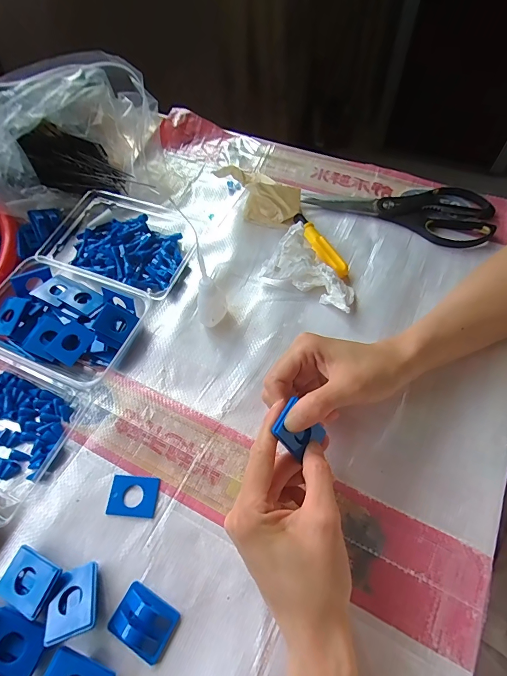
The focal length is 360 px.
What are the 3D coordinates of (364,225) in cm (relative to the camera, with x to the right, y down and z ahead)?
(13.7, -13.9, 44.5)

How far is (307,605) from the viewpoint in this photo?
0.211m

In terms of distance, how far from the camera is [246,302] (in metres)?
0.403

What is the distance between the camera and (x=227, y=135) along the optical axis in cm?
55.1

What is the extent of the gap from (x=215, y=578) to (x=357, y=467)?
143 millimetres

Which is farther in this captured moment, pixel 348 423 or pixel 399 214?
pixel 399 214

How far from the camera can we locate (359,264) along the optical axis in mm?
411

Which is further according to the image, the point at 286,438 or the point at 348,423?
the point at 348,423

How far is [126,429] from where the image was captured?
0.338 meters

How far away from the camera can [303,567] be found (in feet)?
0.710

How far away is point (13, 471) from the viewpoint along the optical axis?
327 mm

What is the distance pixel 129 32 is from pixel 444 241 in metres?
1.331

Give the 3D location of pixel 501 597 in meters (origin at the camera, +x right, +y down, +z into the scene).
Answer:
(0.238, 0.249, 0.347)

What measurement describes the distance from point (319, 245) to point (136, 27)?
1258 mm

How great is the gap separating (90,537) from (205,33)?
54.93 inches

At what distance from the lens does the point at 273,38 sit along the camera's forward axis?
1.266 meters

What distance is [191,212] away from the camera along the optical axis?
1.571 ft

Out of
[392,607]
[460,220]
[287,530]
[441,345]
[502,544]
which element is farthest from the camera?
[460,220]

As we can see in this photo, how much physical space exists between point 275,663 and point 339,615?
0.081m

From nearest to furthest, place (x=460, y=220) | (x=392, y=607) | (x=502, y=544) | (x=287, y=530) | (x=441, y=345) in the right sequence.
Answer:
(x=287, y=530), (x=392, y=607), (x=441, y=345), (x=502, y=544), (x=460, y=220)

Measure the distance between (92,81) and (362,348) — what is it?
0.499 metres

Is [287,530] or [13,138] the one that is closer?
[287,530]

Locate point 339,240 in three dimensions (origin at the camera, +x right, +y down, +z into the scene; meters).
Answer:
(0.104, -0.118, 0.438)
